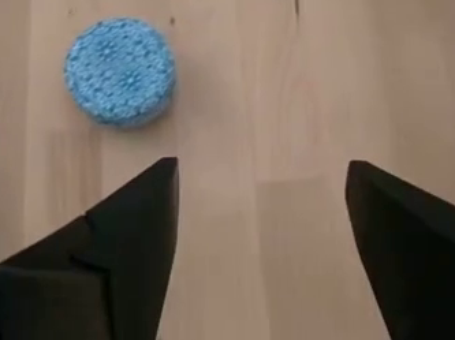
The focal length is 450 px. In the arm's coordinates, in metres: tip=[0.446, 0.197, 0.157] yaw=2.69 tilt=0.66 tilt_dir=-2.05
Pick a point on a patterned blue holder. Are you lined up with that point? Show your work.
Patterned blue holder: pixel (120, 71)
Going straight down, the gripper lands at: (236, 218)
Offset right in the image ≈ -0.067 m
Offset up in the image ≈ 0.078 m
Image right, in the arm's axes = (cos(yaw), sin(yaw)) = (cos(2.69), sin(2.69)) = (-0.900, 0.436)
Image up, in the arm's axes = (-sin(yaw), cos(yaw)) = (-0.436, -0.900)
Move = offset right × image right + offset up × image up = -0.067 × (-0.900, 0.436) + 0.078 × (-0.436, -0.900) = (0.026, -0.099) m
Target = tip + move = (0.446, 0.197) + (0.026, -0.099) = (0.472, 0.098) m
Length of the move = √(0.026² + (-0.099)²) = 0.102 m
Lined up (within 0.02 m)? 0.102 ≥ 0.02, so no
